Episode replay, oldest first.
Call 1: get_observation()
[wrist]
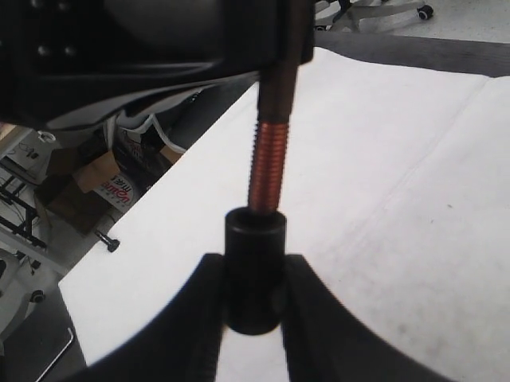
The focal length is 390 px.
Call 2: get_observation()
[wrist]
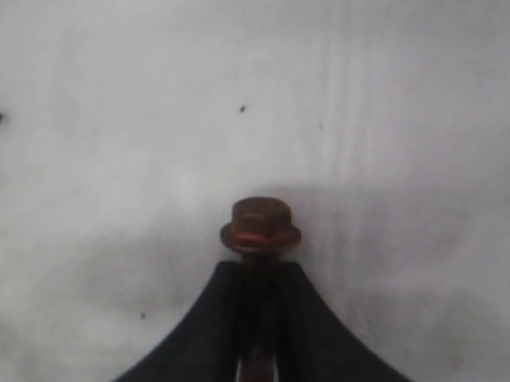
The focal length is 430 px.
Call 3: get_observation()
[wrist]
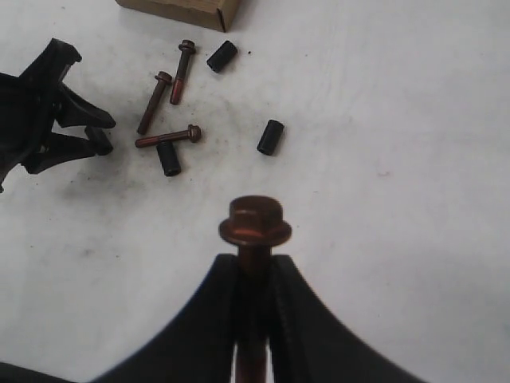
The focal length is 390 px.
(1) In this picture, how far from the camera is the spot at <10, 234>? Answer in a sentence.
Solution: The camera is 17.0 in from the spot at <10, 234>.
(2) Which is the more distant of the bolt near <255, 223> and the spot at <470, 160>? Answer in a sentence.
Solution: I think the spot at <470, 160>.
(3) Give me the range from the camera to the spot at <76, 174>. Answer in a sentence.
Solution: The spot at <76, 174> sits about 17.2 in away.
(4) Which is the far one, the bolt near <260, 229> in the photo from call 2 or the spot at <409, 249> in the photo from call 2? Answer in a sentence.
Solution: The spot at <409, 249> in the photo from call 2 is further.
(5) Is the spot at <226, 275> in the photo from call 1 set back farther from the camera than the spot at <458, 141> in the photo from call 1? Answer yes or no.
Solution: no
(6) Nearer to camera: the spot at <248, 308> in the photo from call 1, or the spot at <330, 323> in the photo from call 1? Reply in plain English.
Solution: The spot at <330, 323> in the photo from call 1, by the look of it.
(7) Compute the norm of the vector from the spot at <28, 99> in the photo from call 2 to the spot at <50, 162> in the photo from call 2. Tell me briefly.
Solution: Roughly 0.7 in in a straight line.
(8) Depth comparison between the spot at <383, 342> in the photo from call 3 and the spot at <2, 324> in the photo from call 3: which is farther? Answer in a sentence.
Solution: The spot at <2, 324> in the photo from call 3 is further away.
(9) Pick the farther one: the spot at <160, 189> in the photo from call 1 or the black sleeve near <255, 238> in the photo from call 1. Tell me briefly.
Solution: Probably the spot at <160, 189> in the photo from call 1.
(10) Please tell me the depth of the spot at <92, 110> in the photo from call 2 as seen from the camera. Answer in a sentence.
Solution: The camera is 4.6 in from the spot at <92, 110> in the photo from call 2.
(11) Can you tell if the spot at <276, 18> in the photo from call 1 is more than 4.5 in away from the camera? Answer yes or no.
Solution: no
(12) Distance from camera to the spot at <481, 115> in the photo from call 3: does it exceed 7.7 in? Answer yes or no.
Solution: yes
